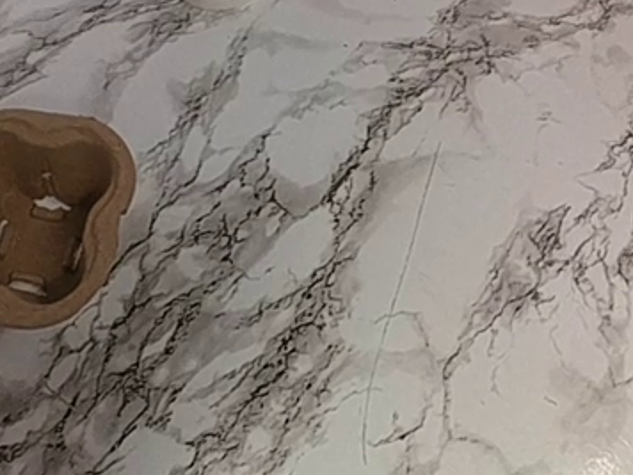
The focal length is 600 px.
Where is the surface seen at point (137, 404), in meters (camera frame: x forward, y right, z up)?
(0.260, -0.083, -0.076)

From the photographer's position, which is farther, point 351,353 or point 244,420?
point 351,353

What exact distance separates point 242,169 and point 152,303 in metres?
0.09

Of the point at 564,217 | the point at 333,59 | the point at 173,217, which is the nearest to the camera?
the point at 173,217

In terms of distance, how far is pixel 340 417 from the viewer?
269mm

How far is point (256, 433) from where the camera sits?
262 millimetres

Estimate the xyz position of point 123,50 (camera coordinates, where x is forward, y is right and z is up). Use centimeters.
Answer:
(34.6, -12.1, 11.2)

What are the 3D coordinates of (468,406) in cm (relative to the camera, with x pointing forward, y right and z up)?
(27.7, 7.2, -8.3)

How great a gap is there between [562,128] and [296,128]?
0.17m

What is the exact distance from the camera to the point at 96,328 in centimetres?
27.2

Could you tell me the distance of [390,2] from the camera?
0.40 m

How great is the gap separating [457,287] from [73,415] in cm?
20.0

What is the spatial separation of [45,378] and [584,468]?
26.6 centimetres

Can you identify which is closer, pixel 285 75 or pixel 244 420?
pixel 244 420

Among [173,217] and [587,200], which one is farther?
[587,200]

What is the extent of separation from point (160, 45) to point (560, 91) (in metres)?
0.27

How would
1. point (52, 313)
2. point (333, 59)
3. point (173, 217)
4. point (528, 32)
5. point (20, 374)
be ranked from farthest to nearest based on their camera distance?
point (528, 32)
point (333, 59)
point (173, 217)
point (20, 374)
point (52, 313)

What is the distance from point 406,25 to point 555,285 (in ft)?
0.66

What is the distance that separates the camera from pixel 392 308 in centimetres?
29.6

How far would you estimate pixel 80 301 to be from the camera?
234mm

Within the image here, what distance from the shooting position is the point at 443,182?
33.3 centimetres

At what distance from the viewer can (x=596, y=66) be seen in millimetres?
399

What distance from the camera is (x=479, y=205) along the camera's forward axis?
1.081 ft
